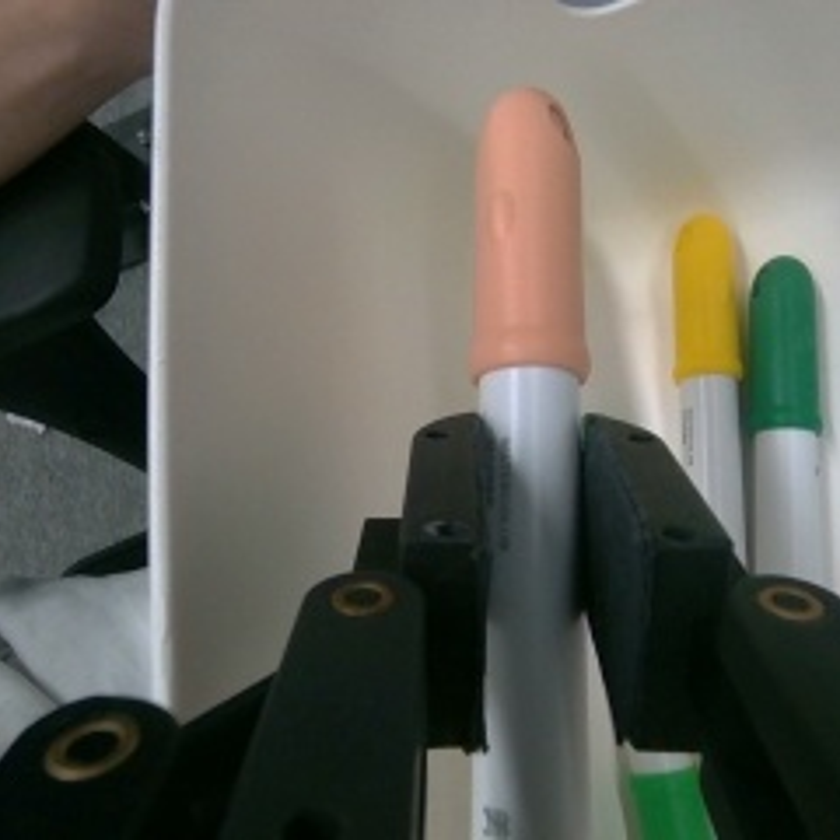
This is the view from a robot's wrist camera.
A gripper closing on the peach cap needs an opening of about 1.4 cm.
Checking the peach cap against the yellow-capped marker, the farther from the camera turns out to be the yellow-capped marker.
